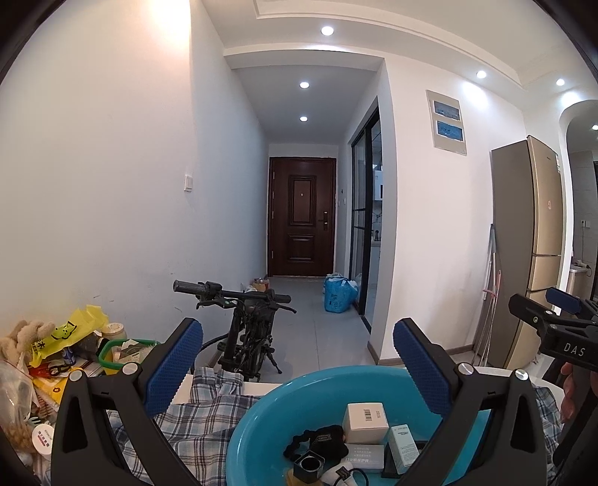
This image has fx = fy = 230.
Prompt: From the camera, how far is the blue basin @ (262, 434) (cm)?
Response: 22.0 centimetres.

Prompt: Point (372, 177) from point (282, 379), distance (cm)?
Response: 208.4 centimetres.

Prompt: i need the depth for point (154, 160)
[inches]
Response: 31.5 inches.

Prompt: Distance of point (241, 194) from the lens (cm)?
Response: 228.7 centimetres.

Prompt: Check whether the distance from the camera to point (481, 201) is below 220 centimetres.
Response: Yes.

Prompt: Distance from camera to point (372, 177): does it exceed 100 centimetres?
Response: Yes.

